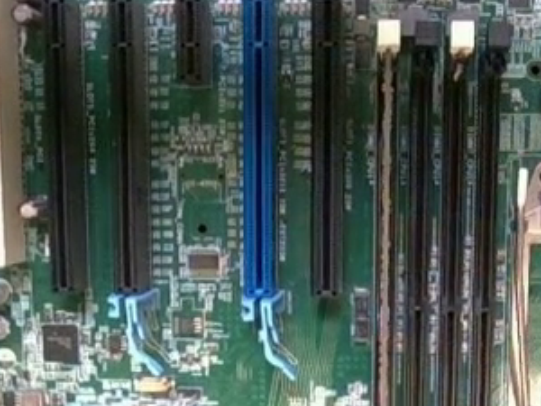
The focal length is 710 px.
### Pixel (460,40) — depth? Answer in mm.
197 mm.

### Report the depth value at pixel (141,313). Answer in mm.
223 mm.

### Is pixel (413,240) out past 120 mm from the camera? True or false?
True.

